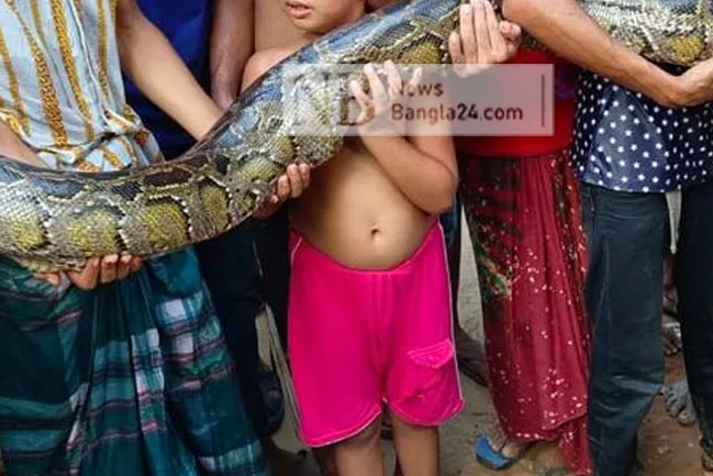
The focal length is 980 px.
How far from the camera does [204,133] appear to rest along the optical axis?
3.05m

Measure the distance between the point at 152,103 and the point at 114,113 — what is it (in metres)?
0.60

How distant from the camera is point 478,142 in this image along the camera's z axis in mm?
3639

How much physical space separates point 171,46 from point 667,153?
1.70m

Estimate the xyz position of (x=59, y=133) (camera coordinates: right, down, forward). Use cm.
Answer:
(-81, -29, 271)

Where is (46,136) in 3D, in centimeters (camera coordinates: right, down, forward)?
(-84, -28, 270)

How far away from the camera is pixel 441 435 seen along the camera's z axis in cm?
446

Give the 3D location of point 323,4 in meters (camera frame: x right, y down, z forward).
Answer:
(-0.10, -0.75, 3.08)

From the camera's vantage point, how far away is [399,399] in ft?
11.2

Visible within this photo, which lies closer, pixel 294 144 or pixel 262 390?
pixel 294 144

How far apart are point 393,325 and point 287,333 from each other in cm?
43

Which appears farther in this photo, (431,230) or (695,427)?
(695,427)

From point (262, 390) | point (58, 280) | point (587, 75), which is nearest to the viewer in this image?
point (58, 280)

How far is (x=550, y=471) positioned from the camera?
401 centimetres

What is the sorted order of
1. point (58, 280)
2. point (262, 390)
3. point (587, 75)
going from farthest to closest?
1. point (262, 390)
2. point (587, 75)
3. point (58, 280)

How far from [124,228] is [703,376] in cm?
227

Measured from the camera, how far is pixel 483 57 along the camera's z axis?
10.2ft

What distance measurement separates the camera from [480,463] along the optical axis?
4225mm

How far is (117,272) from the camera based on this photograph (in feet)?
8.92

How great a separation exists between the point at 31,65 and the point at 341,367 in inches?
55.4

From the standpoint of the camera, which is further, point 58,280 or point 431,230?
point 431,230

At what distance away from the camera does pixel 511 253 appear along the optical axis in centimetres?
372

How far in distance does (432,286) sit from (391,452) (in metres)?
1.28
